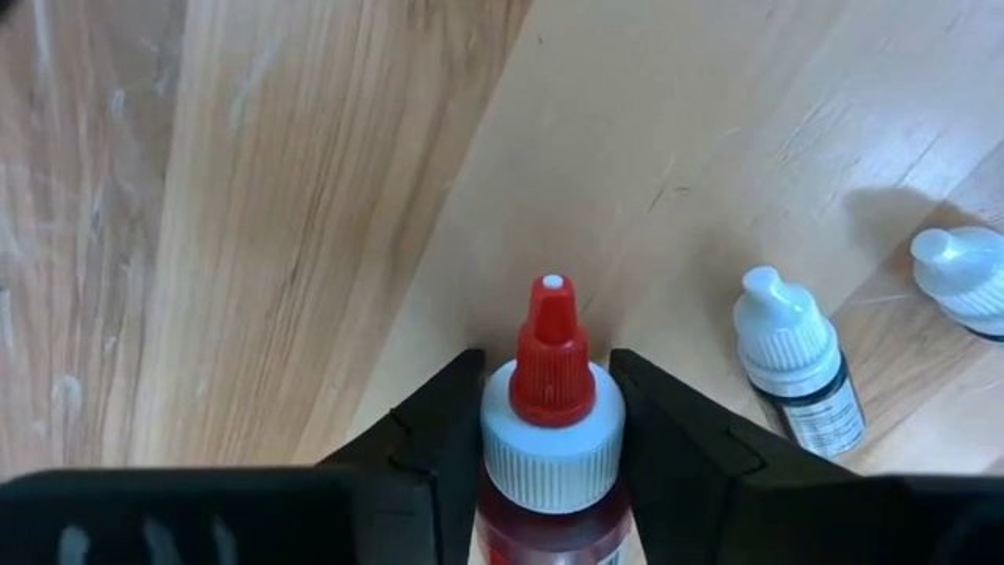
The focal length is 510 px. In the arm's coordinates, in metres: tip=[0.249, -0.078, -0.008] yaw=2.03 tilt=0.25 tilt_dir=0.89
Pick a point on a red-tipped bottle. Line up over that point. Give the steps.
Red-tipped bottle: at (549, 411)
Spot straight below the gripper: (552, 375)
Gap right in the picture ≈ -0.005 m
Gap up in the picture ≈ 0.012 m, after correcting for the viewing angle (in raw pixels, the point is below the landing spot)
Picture right, in the arm's axes = (cos(yaw), sin(yaw)) = (cos(2.03), sin(2.03)) = (-0.443, 0.896)
Picture up, in the arm's axes = (-sin(yaw), cos(yaw)) = (-0.896, -0.443)
Move = gap right × picture right + gap up × picture up = -0.005 × (-0.443, 0.896) + 0.012 × (-0.896, -0.443) = (-0.009, -0.010) m
Target = tip + move = (0.249, -0.078) + (-0.009, -0.010) = (0.240, -0.088) m
Distance to move = √((-0.009)² + (-0.010)²) = 0.013 m
Lined up before the move (within 0.02 m)? 0.013 < 0.02, so yes
